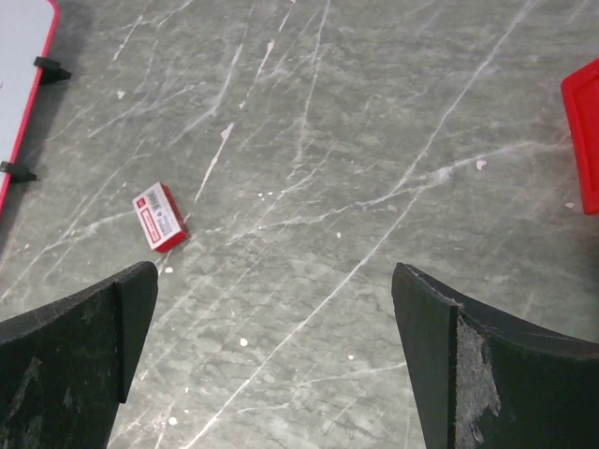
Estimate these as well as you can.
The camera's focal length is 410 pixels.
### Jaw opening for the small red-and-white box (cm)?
Something like 4.2 centimetres.

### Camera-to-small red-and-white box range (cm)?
Estimated at 43.1 centimetres.

